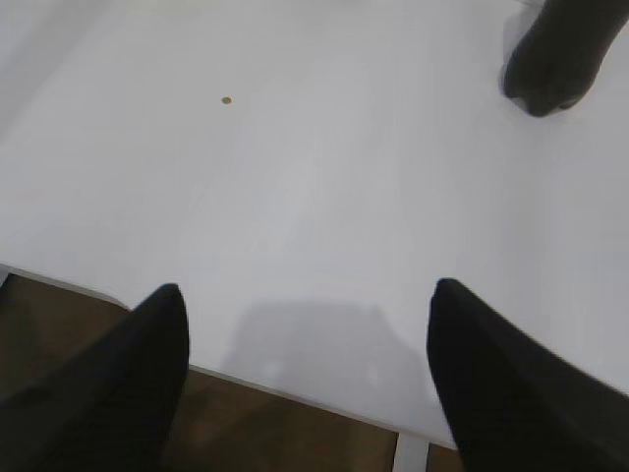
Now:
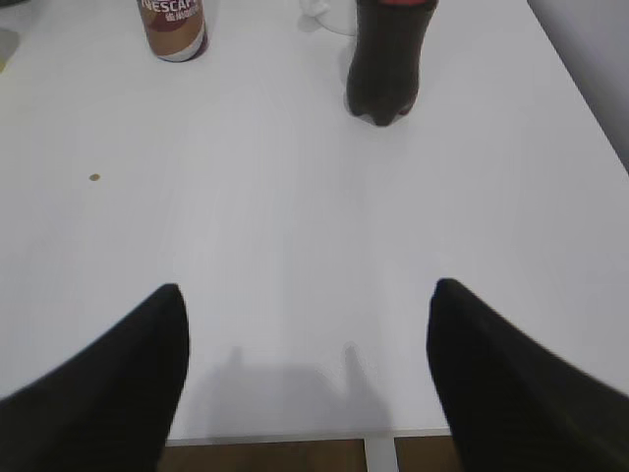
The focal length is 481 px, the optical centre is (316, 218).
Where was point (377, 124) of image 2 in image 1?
[531, 113]
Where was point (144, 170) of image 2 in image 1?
[274, 105]
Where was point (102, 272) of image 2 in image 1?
[214, 199]
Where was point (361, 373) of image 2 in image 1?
hidden
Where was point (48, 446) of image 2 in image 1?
on the gripper
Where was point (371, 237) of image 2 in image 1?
[491, 238]
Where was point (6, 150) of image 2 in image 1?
[150, 54]
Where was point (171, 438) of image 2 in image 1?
[244, 379]
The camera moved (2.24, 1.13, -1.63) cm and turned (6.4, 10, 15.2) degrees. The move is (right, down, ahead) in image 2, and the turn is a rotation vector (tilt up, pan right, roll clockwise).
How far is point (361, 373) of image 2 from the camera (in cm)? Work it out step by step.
In image 1: hidden, so can't triangulate
Depth: about 28.1 cm
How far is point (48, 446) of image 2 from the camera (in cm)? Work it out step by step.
In image 1: it moves with the camera, so can't triangulate
Depth: about 6.1 cm
